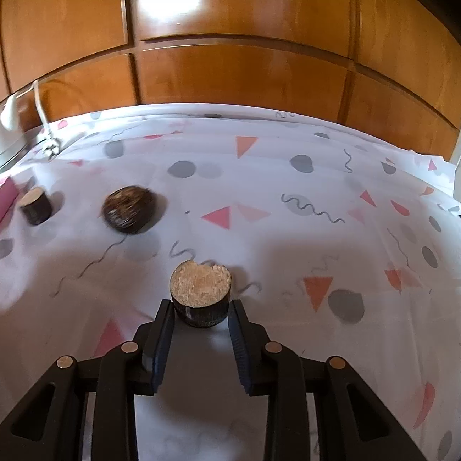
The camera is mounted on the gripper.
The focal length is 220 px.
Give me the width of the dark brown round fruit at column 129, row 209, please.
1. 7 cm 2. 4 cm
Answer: 2.
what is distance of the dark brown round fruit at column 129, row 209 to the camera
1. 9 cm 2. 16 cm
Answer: 2.
